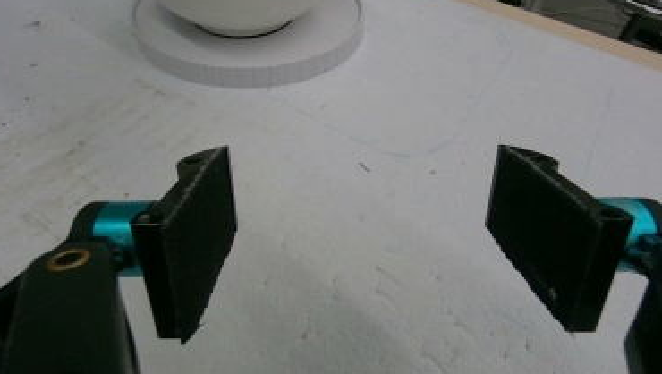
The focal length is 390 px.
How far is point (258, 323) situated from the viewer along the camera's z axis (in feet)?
0.490

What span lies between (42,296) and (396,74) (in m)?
0.240

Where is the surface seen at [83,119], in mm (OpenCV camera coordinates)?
(-141, -39, 220)

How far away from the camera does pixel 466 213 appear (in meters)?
0.189

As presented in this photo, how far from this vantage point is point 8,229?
6.72 inches

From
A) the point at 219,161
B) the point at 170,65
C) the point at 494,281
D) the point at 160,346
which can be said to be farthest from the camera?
the point at 170,65

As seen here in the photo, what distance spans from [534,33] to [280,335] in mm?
300

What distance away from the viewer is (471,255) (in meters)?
0.174

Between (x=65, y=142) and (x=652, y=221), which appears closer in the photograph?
(x=652, y=221)

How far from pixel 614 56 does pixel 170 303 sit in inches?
13.72

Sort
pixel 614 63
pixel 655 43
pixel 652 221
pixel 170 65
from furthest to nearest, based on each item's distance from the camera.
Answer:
1. pixel 655 43
2. pixel 614 63
3. pixel 170 65
4. pixel 652 221

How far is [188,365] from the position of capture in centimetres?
13.8

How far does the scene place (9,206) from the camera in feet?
0.586

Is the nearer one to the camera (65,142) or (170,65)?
(65,142)

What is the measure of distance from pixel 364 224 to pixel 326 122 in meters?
0.074

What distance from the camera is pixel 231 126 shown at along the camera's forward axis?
22.1 centimetres

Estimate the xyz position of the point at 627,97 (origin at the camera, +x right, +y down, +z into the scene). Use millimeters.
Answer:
(196, -59, 257)

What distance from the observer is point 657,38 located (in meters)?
1.583

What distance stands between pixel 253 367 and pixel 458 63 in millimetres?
236

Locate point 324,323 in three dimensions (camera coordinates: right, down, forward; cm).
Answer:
(-0.2, 5.3, 15.1)

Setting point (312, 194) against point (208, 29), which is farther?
point (208, 29)

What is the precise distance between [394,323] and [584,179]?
136 mm

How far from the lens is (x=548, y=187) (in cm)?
8.8
